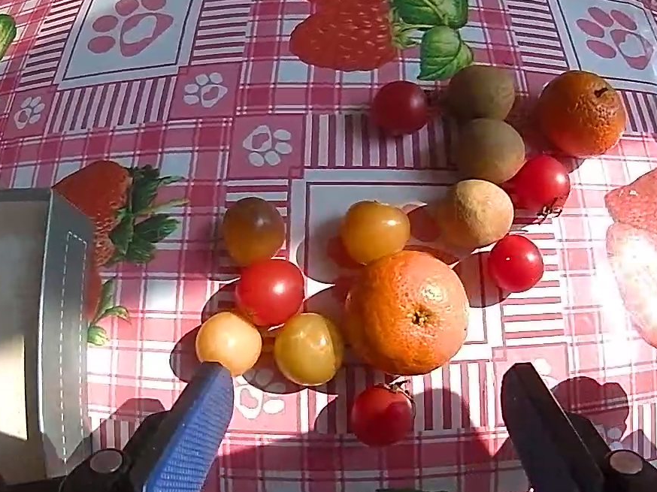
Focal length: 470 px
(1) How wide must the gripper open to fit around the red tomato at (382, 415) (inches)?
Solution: 0.8 in
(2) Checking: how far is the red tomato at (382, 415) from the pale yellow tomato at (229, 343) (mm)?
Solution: 55 mm
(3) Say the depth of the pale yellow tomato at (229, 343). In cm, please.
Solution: 14.5 cm
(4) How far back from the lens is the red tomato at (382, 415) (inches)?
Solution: 5.6 in
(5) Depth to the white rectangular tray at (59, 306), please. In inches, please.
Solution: 5.3 in
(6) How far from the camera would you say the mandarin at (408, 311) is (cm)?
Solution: 13.5 cm
